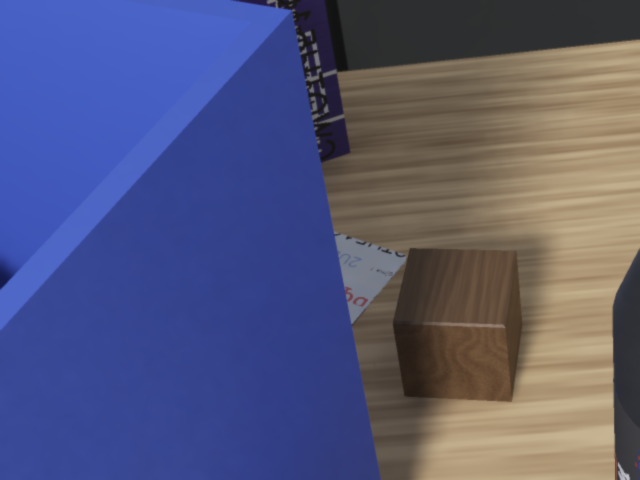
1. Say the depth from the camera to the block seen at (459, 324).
50.7 centimeters
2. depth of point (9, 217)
45.3 centimeters
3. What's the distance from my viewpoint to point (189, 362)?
33.7 centimeters
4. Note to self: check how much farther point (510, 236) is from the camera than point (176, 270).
27.7 centimeters
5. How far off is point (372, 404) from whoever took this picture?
54.0 centimeters
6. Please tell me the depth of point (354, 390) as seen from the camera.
42.7 centimeters
